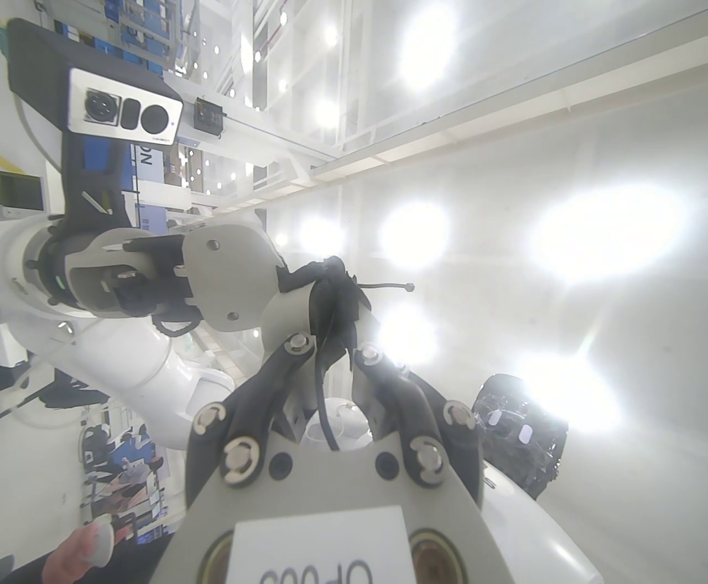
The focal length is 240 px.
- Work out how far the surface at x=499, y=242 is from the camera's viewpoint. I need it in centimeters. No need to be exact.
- about 348 cm
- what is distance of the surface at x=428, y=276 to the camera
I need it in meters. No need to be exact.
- about 4.20 m
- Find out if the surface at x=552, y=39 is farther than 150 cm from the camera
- yes
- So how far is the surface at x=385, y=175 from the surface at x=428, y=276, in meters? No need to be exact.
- about 2.11 m
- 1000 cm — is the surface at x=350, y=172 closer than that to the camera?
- yes
